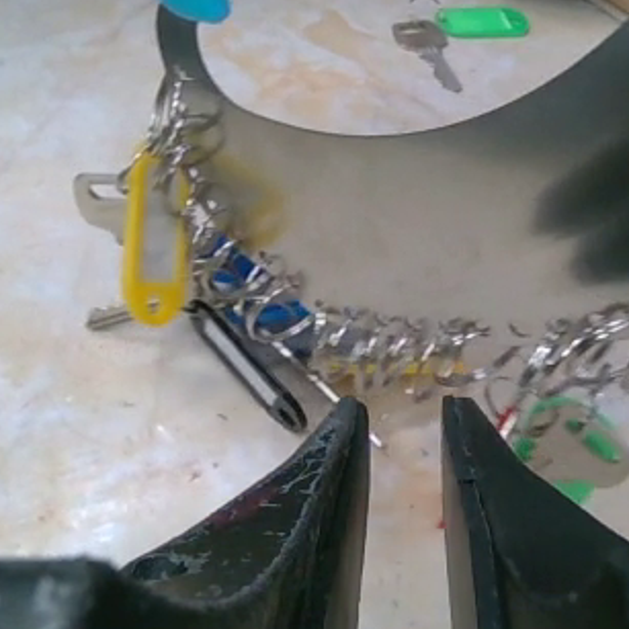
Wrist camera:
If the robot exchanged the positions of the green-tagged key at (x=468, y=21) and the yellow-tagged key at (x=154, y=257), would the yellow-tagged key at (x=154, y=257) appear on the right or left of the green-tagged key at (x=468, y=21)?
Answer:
right
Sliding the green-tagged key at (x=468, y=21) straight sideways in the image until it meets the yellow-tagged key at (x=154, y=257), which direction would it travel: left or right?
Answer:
left
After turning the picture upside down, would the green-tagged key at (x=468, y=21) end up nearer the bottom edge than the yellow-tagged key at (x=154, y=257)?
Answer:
yes
